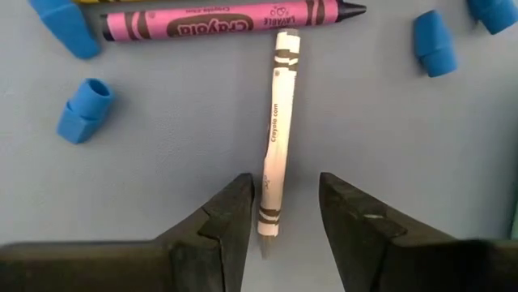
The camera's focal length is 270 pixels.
[request] In image terms, is the pink crayon at x=227, y=19 left of the end effector? (Y/N)
[reply] Y.
[request] distance from fingertips to the white-wrapped crayon at x=275, y=129?
[reply] 2.7 cm in a straight line.
[request] Identify whether the end effector should move up or down in the wrist image to point at the pink crayon at x=227, y=19.
[reply] Up, in the camera frame.
